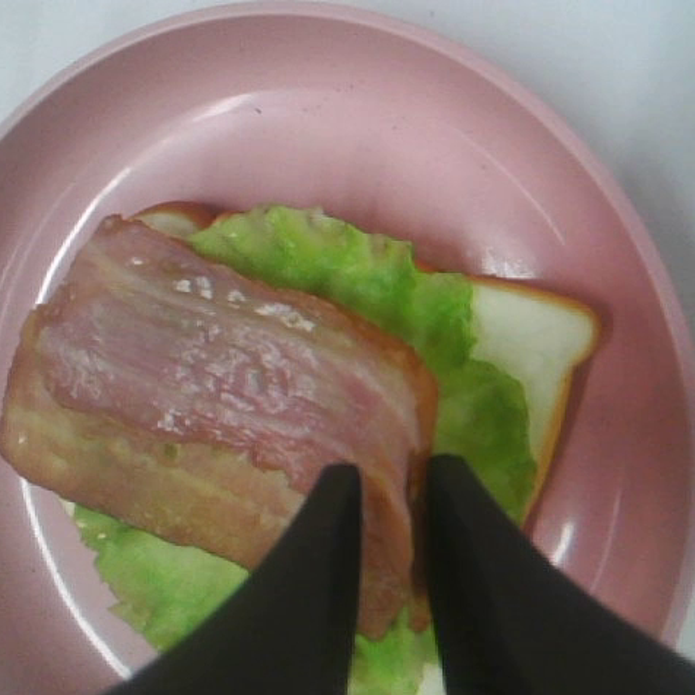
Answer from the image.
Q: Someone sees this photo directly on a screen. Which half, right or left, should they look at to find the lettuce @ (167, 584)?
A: Left
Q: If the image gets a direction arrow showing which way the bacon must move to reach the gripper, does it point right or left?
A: Right
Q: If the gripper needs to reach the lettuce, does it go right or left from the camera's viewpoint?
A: Left
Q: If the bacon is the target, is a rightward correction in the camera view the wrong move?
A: Yes
